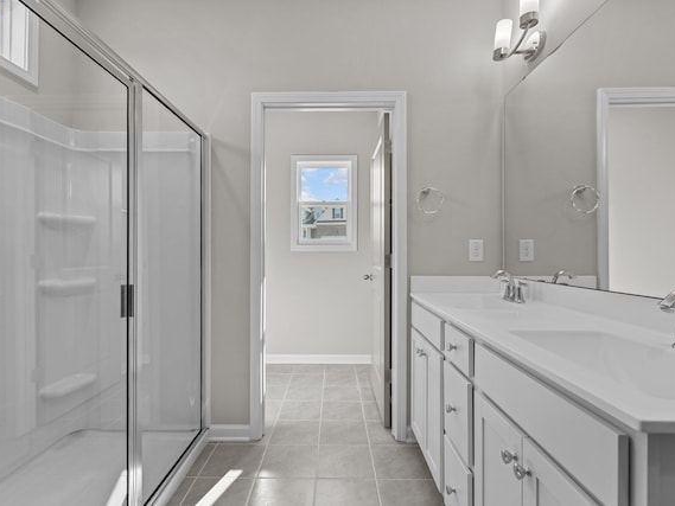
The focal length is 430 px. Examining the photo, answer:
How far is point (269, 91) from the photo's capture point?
2455 millimetres

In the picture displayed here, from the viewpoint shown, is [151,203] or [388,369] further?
[388,369]

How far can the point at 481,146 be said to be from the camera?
8.11ft

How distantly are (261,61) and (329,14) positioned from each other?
1.56ft

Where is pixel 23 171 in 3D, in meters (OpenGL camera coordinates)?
(-0.84, 0.22, -1.12)

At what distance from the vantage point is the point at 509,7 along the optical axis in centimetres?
239

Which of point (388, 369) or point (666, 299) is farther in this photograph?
point (388, 369)

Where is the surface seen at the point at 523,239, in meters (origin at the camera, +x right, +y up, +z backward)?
(0.95, 0.07, -2.21)

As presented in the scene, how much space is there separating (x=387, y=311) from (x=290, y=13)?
1.85 m

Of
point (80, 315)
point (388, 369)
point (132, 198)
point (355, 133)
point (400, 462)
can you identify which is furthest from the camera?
point (355, 133)

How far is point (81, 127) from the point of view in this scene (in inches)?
52.4

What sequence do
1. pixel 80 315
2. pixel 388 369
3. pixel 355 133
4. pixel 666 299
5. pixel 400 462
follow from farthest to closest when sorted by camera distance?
pixel 355 133 > pixel 388 369 > pixel 400 462 > pixel 80 315 > pixel 666 299

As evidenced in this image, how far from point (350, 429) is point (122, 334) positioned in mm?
1570

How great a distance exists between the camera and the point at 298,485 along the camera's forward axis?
1.98 metres

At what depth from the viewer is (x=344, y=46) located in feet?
8.10

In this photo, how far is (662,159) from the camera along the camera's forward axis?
4.23 ft

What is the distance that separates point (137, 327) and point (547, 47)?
89.1 inches

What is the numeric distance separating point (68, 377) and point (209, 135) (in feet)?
5.11

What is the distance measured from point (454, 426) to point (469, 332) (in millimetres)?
426

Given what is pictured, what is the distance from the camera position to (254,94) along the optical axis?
8.00 feet

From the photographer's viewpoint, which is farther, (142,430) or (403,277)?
(403,277)

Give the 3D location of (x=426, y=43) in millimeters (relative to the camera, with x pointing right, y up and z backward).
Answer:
(510, 1208, -2469)

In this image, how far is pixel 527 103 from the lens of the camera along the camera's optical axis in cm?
218
